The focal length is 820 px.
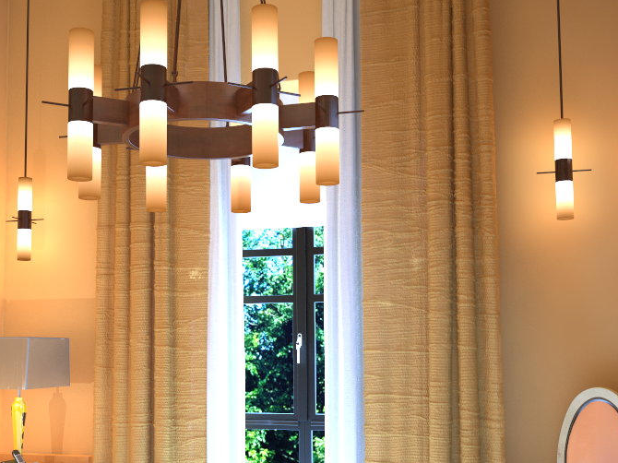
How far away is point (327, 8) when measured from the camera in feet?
16.5

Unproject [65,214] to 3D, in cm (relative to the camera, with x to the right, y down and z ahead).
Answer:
(-160, -11, 532)

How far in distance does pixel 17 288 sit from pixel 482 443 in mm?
3123

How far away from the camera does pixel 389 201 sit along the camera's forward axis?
15.4 feet

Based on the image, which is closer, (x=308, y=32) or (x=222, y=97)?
(x=222, y=97)

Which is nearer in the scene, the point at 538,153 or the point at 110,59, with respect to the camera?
the point at 538,153

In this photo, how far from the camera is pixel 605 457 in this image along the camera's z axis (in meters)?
4.15

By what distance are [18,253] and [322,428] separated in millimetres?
2214

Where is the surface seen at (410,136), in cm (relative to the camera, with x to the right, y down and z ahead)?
(58, -53, 475)

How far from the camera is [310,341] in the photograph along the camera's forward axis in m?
5.11

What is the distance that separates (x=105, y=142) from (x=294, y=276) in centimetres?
220

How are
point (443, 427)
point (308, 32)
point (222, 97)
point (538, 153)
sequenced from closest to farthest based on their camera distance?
point (222, 97) < point (443, 427) < point (538, 153) < point (308, 32)

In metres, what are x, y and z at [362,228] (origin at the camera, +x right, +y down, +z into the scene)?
(0.31, -0.02, 4.73)

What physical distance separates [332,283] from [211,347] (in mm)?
812

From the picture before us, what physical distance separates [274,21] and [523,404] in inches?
109

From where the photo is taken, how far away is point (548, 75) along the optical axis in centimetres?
477

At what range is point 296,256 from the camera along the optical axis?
5.18 meters

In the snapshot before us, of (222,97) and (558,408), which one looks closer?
(222,97)

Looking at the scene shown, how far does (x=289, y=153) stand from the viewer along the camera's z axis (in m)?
5.28

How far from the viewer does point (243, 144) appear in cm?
338

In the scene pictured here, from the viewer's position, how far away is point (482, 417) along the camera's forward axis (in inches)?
175

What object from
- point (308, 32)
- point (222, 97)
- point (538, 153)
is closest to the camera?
point (222, 97)

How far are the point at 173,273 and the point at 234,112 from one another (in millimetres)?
2257
